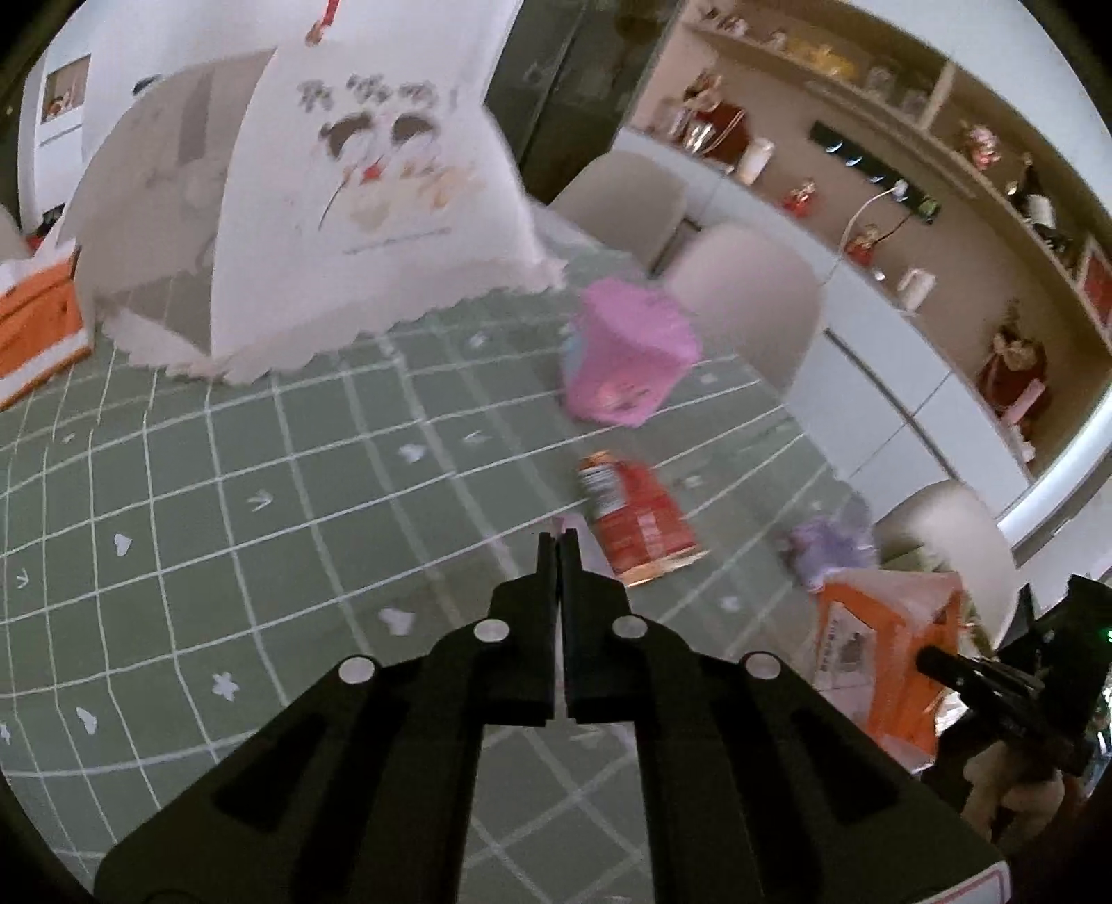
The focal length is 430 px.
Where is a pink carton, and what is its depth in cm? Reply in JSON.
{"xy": [625, 354], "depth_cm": 27.9}
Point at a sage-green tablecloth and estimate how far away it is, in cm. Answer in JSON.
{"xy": [208, 487], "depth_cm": 18.6}
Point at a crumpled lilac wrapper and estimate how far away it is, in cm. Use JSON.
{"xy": [830, 549], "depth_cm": 28.7}
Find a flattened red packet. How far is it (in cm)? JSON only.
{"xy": [640, 522], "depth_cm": 25.3}
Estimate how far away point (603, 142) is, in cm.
122.3
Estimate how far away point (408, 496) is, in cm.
23.7
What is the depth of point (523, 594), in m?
0.09
